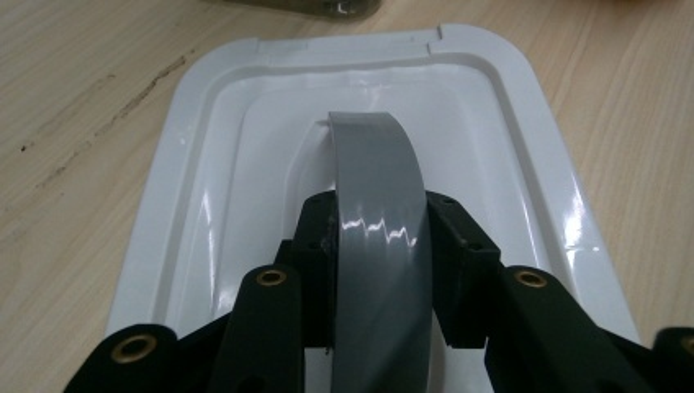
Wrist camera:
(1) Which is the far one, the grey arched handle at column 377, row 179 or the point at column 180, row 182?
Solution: the point at column 180, row 182
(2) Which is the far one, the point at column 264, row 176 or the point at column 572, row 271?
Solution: the point at column 264, row 176
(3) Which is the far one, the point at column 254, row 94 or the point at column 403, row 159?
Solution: the point at column 254, row 94
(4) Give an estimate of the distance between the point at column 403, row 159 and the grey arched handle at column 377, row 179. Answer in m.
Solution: 0.012 meters
